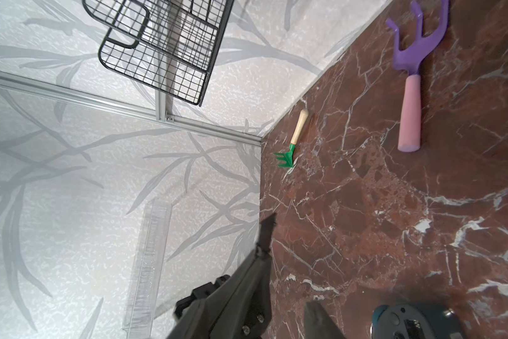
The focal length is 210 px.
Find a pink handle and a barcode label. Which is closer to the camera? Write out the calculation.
Pink handle: at (409, 137), depth ≈ 29.3 cm
Barcode label: at (457, 337), depth ≈ 22.5 cm
Depths: 22.5 < 29.3
Closer to the camera: barcode label
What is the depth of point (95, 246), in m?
0.651
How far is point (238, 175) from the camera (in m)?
0.864
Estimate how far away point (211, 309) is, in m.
0.179
